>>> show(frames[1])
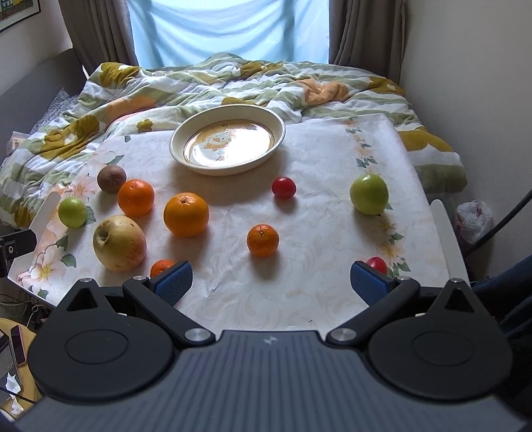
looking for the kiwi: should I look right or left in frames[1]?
Left
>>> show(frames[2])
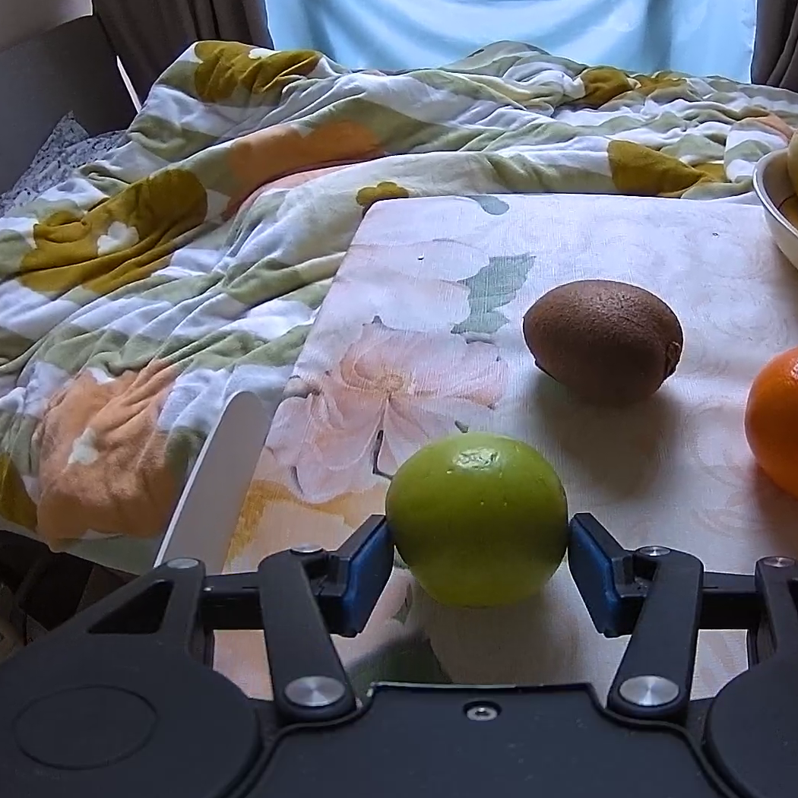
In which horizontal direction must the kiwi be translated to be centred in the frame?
Left
